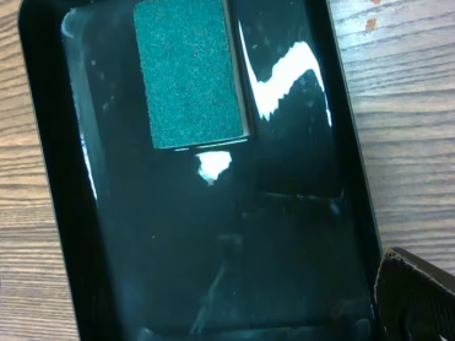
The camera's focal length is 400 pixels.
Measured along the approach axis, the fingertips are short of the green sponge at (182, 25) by 17 cm.
